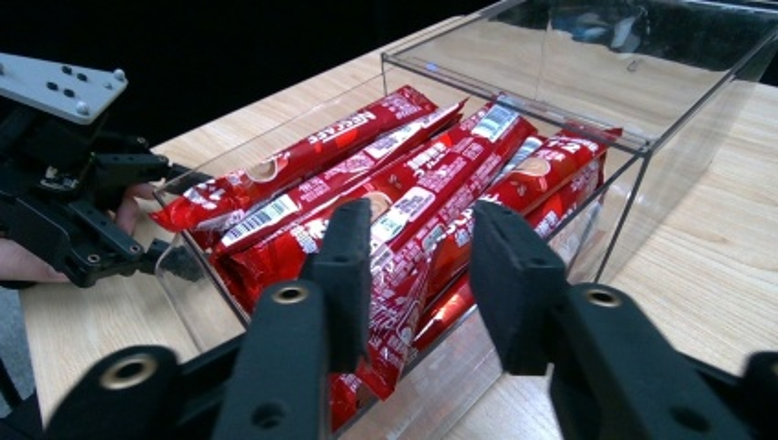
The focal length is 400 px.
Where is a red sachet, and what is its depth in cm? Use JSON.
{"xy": [228, 195], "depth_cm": 16.9}
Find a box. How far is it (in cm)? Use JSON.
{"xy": [644, 68], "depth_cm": 30.2}
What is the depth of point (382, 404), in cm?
10.6
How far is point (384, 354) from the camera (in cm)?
10.8
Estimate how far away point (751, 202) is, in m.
0.274
